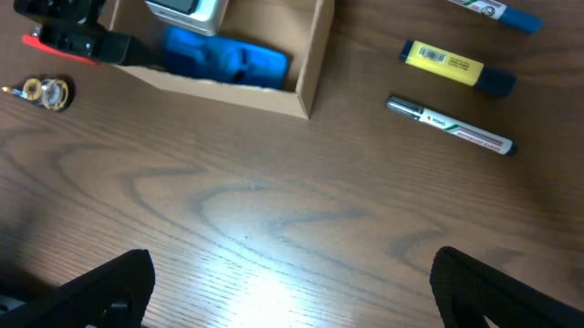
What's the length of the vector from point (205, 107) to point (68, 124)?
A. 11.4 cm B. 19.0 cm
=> B. 19.0 cm
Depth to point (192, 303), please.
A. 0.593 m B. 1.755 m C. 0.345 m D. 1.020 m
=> C. 0.345 m
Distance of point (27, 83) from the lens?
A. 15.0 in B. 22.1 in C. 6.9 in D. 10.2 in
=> A. 15.0 in
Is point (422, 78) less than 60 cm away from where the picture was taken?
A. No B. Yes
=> B. Yes
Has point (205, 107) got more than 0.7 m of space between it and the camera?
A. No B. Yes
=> A. No
